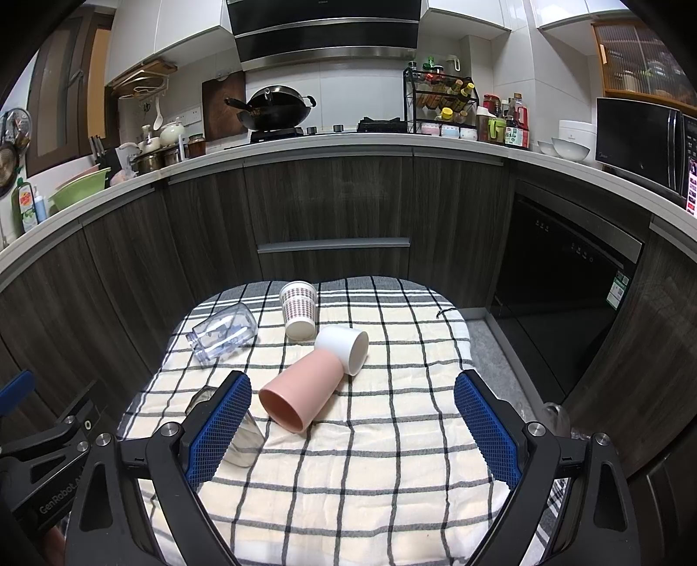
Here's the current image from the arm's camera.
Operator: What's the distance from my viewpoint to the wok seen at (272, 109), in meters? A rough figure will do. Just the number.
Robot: 0.83
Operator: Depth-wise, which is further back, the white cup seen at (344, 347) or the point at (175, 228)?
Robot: point at (175, 228)
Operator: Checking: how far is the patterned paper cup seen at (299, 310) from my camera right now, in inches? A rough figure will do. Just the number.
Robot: 18
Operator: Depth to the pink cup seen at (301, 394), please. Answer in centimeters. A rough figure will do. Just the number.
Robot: 29
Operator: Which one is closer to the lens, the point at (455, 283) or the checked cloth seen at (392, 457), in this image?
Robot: checked cloth seen at (392, 457)
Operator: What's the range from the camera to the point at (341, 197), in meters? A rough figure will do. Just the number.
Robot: 0.90
